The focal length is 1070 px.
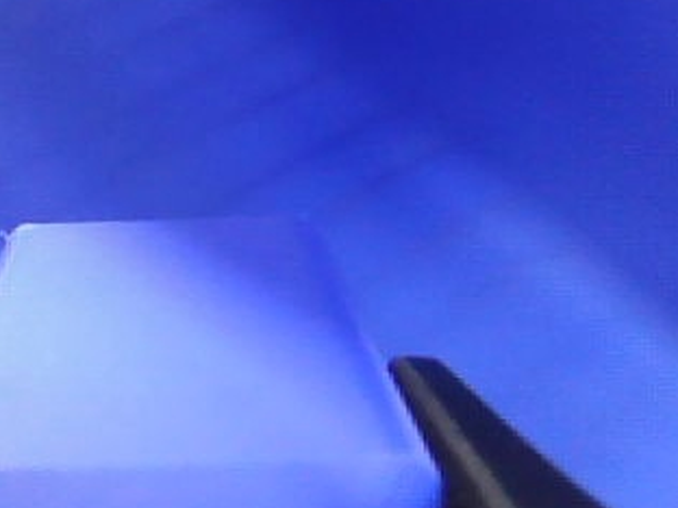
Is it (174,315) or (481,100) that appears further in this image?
(481,100)

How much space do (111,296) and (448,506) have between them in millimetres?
41

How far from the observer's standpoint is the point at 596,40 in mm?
364

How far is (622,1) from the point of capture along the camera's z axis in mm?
348

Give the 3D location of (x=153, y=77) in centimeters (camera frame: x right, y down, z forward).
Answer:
(-7.7, -7.4, 44.0)

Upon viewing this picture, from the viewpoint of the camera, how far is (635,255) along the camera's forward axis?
1.309 feet

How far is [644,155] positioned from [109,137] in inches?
7.67

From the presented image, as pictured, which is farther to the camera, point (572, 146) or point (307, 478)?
point (572, 146)

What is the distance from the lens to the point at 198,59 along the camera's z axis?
0.450 m

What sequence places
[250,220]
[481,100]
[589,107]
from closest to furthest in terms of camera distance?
[250,220]
[589,107]
[481,100]

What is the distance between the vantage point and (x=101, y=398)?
98 mm

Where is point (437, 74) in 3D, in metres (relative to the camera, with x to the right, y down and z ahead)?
(0.039, -0.071, 0.430)

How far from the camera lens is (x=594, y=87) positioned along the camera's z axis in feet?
1.237

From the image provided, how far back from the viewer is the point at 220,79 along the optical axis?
1.456ft

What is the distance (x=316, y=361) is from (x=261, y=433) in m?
0.012

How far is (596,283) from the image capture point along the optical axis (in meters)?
0.405

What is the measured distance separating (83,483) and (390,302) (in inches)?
11.80

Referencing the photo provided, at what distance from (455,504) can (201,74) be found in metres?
0.367

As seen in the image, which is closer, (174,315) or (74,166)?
(174,315)

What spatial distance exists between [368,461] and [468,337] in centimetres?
29.2

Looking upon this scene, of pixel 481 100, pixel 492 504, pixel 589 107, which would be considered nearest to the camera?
pixel 492 504

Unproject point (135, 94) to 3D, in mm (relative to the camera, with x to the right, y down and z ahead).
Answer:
(-83, -65, 432)

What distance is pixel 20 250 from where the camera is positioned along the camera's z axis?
5.20 inches
